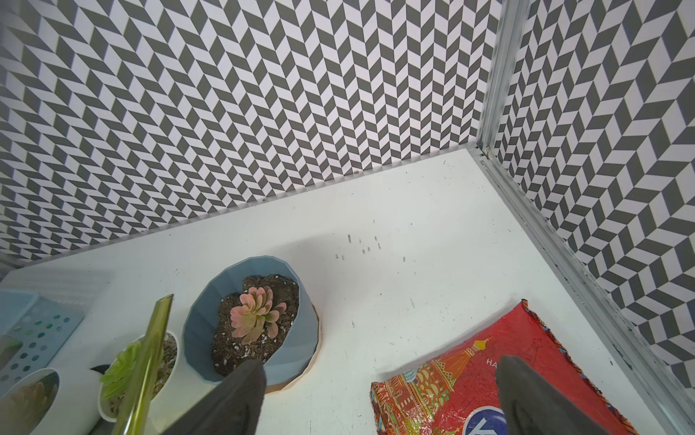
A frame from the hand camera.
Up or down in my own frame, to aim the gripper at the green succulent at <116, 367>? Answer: down
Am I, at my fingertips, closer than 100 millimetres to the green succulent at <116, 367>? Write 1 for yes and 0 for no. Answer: 0
